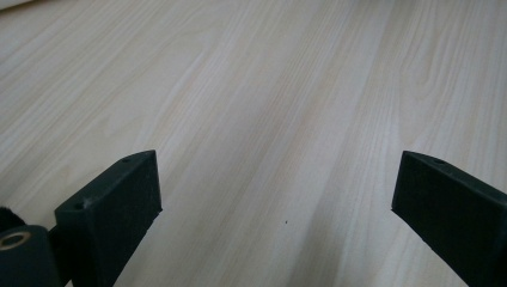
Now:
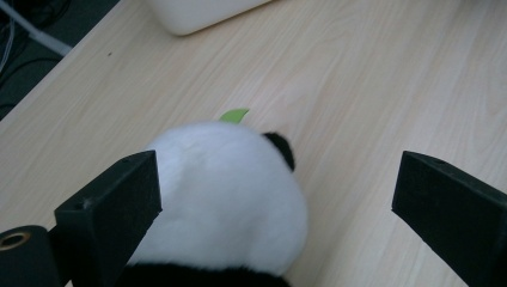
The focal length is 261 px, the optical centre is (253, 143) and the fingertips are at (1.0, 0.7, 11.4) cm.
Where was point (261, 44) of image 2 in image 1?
[88, 39]
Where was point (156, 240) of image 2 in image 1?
out of view
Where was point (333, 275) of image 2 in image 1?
out of view
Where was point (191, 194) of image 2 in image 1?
out of view
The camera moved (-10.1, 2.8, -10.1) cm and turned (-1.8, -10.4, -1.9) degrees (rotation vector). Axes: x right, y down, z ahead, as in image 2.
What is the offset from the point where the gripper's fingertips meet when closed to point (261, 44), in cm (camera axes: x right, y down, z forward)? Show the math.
Match in image 1: (88, 39)
Lens distortion: small
Corrected for the turn = (88, 39) rotated by (1.8, 10.4, 1.9) degrees = (150, 35)
Shift in x = 150 - 261 = -111 px
Pixels from centre = 150 - 253 = -103 px
Depth = (focal length * move right - pixels from centre * move ahead) / shift = (261 * (-10.1) - (-103) * (-10.1)) / (-111) = (-2636.1 - 1040.3) / (-111) = -3676.4 / (-111) = 33.1 cm
Right of the camera = (x - centre x) * depth / focal length = (261 - 253) * 33.1 / 261 = 1.0 cm
Down from the camera = (y - centre y) * depth / focal length = (44 - 143) * 33.1 / 261 = -12.6 cm
Offset = (right, down, depth) - fingertips = (1.0, -12.6, 33.1) - (1.0, 0.7, 11.4) = (0.0, -13.3, 21.7) cm
Is that point where the fingertips would close? no
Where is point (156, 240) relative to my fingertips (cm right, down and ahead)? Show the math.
Match in image 1: out of view, so can't triangulate
Estimated depth ≈ 14.5 cm
Right of the camera ≈ -5.5 cm
Down from the camera ≈ 5.5 cm
Offset = (right, down, depth) - fingertips = (-5.5, 5.5, 14.5) - (1.0, 0.7, 11.4) = (-6.5, 4.8, 3.1) cm
Is that point where the fingertips would close? no
